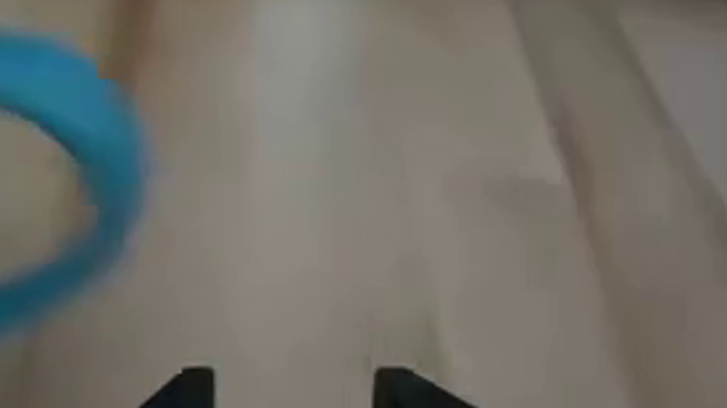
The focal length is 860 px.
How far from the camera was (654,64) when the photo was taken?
333 mm

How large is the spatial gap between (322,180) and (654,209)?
9.7 centimetres

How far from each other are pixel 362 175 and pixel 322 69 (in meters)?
0.053

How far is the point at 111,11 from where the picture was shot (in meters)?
0.281

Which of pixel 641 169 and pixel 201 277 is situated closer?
pixel 201 277

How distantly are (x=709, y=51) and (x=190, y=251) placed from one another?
23.5 centimetres

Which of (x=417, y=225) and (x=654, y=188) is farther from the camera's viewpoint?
(x=654, y=188)

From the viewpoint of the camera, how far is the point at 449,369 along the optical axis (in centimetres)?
19.4

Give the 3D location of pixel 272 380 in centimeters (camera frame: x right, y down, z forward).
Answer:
(-2.0, 3.8, 18.0)

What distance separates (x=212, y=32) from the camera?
0.932 ft

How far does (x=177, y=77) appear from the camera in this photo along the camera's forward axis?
26.0cm

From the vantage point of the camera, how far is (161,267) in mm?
197

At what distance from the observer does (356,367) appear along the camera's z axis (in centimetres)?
18.8

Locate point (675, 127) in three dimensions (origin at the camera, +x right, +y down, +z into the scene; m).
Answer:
(0.100, -0.024, 0.300)

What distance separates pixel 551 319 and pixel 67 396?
11.7 centimetres

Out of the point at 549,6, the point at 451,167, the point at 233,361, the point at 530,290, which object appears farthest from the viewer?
the point at 549,6

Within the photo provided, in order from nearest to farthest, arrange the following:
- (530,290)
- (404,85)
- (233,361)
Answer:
(233,361)
(530,290)
(404,85)

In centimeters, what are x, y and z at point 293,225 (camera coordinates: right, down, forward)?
(-1.8, 0.6, 22.0)

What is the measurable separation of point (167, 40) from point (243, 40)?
0.084 ft

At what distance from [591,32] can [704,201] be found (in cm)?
9.7

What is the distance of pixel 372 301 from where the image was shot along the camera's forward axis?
20.5 cm

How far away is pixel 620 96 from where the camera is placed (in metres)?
0.308

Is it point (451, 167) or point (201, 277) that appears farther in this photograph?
point (451, 167)
